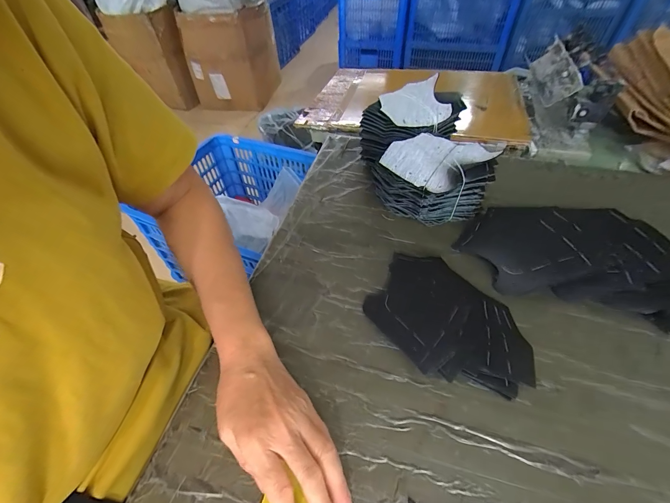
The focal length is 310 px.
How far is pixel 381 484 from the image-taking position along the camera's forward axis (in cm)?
25.8

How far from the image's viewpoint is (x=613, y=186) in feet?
1.58

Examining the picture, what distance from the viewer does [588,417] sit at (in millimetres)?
287

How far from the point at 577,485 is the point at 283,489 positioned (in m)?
0.24

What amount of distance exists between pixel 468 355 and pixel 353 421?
131 mm

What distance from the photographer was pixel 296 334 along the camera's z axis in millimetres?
341

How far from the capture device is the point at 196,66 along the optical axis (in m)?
2.06

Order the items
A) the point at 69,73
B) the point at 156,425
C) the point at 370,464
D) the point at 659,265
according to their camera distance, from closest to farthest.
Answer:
the point at 69,73 < the point at 370,464 < the point at 156,425 < the point at 659,265

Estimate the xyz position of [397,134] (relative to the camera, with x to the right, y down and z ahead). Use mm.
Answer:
(92, -171, 447)

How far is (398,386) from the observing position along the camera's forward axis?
12.14 inches

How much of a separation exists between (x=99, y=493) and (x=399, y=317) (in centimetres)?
31.3

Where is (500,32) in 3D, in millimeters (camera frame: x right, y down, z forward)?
(1098, -1455, 2032)

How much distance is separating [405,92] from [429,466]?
49.6 centimetres

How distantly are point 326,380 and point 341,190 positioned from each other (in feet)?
0.98

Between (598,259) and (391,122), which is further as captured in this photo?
(391,122)

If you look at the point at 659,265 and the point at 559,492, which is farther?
the point at 659,265

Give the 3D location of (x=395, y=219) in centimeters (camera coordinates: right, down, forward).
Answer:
(8.9, -4.7, 45.0)

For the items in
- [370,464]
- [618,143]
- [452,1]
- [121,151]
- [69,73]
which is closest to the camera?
[69,73]

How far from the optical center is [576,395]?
300 millimetres

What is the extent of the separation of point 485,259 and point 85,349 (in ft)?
1.34

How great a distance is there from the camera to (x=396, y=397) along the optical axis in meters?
0.30

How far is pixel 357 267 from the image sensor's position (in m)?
0.40
